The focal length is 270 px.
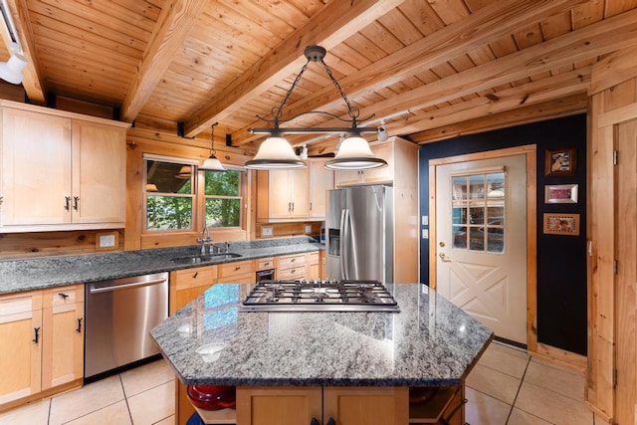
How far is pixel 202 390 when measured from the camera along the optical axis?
113cm

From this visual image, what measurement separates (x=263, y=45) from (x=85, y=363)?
2.82m

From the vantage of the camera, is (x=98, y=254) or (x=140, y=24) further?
(x=98, y=254)

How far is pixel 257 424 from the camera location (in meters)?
1.00

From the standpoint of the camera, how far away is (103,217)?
99.7 inches

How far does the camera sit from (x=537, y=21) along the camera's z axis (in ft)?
4.53

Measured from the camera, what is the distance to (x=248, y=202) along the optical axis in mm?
3875

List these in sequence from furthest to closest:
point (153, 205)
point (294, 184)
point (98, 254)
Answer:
point (294, 184), point (153, 205), point (98, 254)

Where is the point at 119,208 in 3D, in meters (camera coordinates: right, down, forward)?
(-1.90, -0.04, 2.63)

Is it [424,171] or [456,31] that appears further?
[424,171]

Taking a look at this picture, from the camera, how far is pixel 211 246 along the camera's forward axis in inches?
136

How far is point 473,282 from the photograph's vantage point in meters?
3.21

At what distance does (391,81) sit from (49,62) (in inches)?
98.1

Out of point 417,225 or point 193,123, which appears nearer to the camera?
point 193,123

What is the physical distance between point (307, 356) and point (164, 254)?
106 inches

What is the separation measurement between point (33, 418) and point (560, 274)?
4.45m

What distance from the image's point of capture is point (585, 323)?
250cm

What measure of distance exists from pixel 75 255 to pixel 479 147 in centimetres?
430

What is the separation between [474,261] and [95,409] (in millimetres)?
3742

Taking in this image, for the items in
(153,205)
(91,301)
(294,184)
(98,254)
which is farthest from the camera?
(294,184)

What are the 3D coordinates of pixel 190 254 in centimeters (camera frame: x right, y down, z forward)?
(-155, 51, 332)

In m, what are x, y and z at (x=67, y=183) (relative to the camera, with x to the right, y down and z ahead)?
(-2.14, -0.25, 2.34)

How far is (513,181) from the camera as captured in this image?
2924 millimetres
